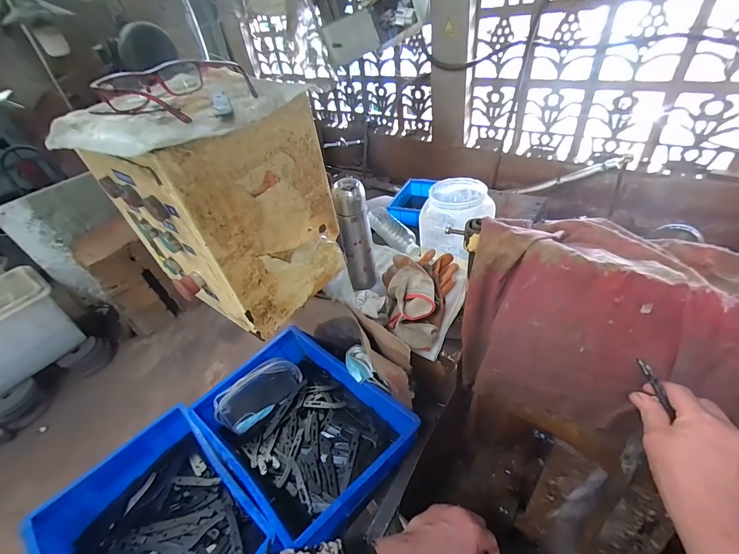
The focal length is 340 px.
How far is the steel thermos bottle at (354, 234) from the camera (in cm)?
67.8
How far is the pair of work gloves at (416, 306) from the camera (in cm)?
64.2
